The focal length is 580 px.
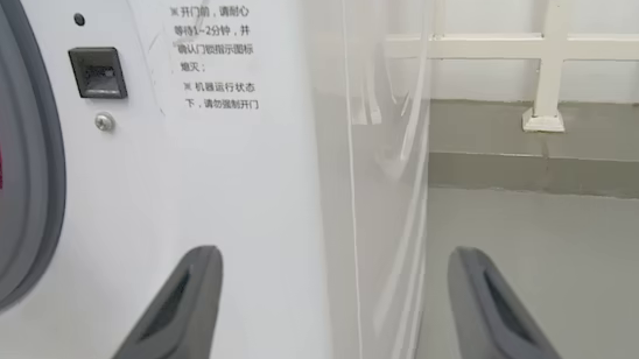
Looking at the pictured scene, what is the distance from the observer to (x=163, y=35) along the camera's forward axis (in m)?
0.213

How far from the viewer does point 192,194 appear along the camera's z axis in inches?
9.62

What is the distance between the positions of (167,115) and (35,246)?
0.143 metres

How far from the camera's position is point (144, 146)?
26.2cm

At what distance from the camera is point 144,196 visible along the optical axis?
27.5 centimetres

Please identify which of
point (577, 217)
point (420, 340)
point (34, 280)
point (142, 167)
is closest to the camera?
point (142, 167)

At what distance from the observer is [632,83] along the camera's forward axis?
1.190 metres

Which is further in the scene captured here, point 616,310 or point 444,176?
point 444,176

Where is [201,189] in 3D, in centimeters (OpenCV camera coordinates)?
(-5.0, 0.4, 24.2)

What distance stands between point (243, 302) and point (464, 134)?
37.43 inches

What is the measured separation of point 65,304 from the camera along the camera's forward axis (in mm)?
333

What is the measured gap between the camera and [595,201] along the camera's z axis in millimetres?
1046

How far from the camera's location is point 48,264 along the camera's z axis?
1.056 ft

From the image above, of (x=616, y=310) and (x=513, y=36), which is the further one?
(x=513, y=36)

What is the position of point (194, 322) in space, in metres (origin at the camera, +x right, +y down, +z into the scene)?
(-0.020, 0.023, 0.090)

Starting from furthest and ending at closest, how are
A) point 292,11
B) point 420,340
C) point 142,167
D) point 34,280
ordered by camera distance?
point 420,340 > point 34,280 > point 142,167 > point 292,11

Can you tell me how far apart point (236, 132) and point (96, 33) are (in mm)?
77

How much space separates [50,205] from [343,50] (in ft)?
0.569

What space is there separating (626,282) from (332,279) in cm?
74.2

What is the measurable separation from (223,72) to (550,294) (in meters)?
0.745

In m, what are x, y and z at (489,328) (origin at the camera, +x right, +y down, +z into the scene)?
(0.025, 0.022, 0.085)

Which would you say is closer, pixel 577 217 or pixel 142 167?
pixel 142 167

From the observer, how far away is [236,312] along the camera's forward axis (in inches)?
10.66
